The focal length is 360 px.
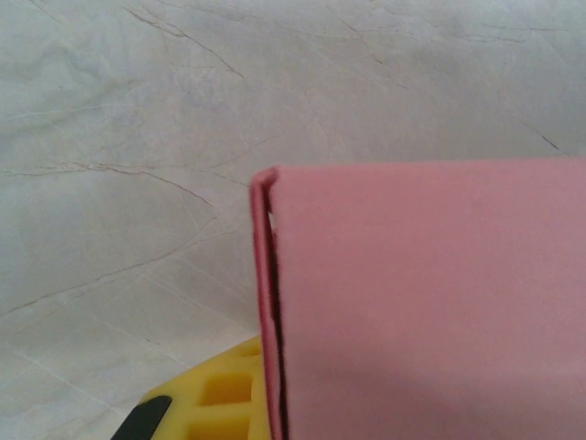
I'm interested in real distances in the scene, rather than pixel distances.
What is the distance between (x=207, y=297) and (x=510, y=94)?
16.6 cm

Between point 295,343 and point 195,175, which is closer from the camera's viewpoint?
point 295,343

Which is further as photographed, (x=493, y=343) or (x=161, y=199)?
(x=161, y=199)

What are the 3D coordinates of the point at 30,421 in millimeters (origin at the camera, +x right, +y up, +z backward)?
(-87, -68, -120)

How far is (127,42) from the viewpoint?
141mm

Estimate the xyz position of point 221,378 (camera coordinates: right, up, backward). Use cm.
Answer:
(-1.3, -3.1, -7.0)

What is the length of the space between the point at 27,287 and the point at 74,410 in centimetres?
4.6

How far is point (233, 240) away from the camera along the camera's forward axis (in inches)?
5.48

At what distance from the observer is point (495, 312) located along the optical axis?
1.77 inches

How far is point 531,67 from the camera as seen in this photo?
6.82 inches

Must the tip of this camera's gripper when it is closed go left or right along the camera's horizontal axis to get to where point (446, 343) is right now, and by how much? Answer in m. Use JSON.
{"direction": "right", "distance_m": 0.019}

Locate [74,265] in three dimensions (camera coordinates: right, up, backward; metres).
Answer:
(-0.077, -0.016, -0.128)

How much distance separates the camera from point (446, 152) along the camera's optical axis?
0.159m

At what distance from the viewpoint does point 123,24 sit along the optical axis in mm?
142

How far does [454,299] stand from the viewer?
0.150ft

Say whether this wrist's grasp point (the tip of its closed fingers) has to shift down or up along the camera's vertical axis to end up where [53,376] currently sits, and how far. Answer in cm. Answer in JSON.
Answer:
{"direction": "down", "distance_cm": 1.8}

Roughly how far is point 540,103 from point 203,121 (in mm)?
159

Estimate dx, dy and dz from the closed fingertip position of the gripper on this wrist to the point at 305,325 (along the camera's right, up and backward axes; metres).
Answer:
(0.001, 0.022, 0.046)

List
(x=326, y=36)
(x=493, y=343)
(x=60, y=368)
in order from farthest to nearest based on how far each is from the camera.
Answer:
(x=326, y=36)
(x=60, y=368)
(x=493, y=343)

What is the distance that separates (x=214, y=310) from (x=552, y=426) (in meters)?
0.110

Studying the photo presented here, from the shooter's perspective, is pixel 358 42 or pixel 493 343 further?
pixel 358 42

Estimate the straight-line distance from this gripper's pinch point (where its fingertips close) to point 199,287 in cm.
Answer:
5.5

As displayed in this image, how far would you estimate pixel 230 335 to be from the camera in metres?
0.135

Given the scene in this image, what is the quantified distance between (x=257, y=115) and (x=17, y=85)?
90 millimetres

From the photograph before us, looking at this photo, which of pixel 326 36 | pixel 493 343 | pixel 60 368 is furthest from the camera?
pixel 326 36

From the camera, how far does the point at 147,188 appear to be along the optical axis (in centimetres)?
13.6

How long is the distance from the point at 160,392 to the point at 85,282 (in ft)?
0.268
